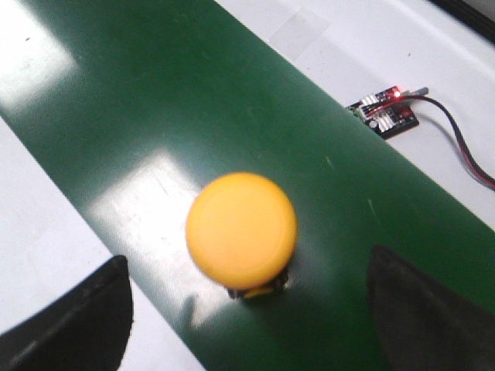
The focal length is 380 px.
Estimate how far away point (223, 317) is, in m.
0.189
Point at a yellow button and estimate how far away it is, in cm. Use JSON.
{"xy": [241, 226], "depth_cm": 13.7}
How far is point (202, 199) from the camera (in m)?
0.145
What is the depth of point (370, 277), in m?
0.112
